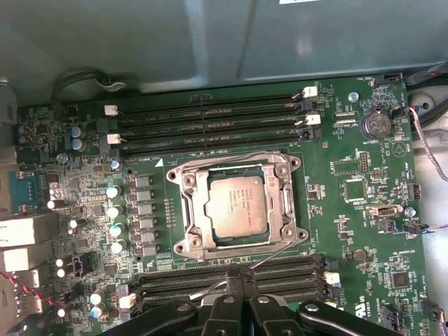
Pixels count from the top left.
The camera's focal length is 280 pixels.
Q: How far does the cpu cover at pixel (x=190, y=211) lie from the point of view of this shot, in inches? A rough figure will do.
A: 8
Q: How far does the spot at (x=403, y=101) lie from the point of view of this shot, in inches? A rough figure will do.
A: 9
Q: How far does the spot at (x=289, y=286) lie from the point of view of this shot, in inches? A rough figure will do.
A: 8
Q: How far does the spot at (x=392, y=133) lie from the point of view of this shot, in inches? A rough figure will do.
A: 9
Q: How far does the spot at (x=343, y=17) lie from the point of view of this shot, in inches? A rough figure will do.
A: 5
Q: How far does the spot at (x=320, y=96) lie from the point of view of this shot, in inches? A rough figure will do.
A: 9
Q: Would the spot at (x=151, y=295) be more than 6.2 inches from the camera in this shot?
A: yes
Q: camera to the spot at (x=134, y=302) distance pls
[inches] A rough figure will do.
A: 8
